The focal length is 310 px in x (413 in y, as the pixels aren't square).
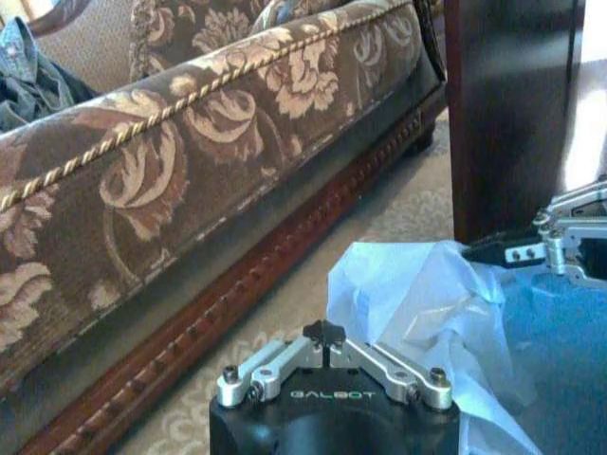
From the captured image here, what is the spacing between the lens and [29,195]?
0.394 metres

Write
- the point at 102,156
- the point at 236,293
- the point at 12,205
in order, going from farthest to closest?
the point at 236,293 > the point at 102,156 > the point at 12,205

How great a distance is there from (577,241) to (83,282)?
0.551m

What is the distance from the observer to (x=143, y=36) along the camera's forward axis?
1030mm

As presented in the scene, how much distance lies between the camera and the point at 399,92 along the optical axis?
1.047 m

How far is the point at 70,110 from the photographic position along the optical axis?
1.514 feet

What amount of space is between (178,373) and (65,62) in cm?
100.7

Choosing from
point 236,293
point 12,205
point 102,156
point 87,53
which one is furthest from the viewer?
point 87,53

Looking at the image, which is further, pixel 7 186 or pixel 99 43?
pixel 99 43

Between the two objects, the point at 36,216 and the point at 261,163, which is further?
the point at 261,163

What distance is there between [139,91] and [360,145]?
2.043 feet

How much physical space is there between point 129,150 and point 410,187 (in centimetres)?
87.8

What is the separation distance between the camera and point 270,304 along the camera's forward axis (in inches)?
32.33

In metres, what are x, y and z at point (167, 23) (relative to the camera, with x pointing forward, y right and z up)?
(1.060, -0.485, 0.538)

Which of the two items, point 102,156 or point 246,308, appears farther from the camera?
point 246,308

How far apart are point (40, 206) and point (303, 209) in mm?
528

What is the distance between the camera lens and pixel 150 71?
1.026 meters

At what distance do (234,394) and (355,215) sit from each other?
3.059 ft

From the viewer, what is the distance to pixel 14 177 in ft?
1.283

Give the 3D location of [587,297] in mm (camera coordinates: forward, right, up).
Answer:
(254, 231, -41)

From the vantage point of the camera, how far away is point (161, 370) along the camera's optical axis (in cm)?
58.6

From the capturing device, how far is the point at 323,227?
0.849m

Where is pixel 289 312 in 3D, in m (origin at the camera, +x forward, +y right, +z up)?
(0.779, -0.046, -0.153)
